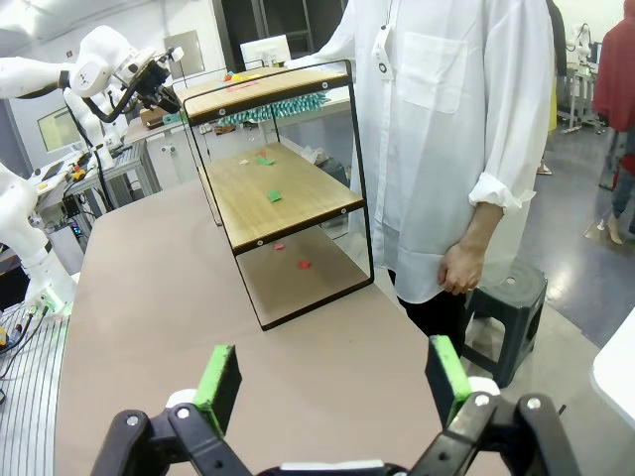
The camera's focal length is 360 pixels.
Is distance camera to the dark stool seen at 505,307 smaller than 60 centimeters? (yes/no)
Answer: no
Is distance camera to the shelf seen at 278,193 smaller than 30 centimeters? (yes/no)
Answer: no
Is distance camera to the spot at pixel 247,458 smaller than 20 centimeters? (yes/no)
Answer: no
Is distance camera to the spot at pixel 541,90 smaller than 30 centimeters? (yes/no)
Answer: no
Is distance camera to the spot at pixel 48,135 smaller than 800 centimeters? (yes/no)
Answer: yes
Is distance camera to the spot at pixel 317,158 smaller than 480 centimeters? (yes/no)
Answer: yes
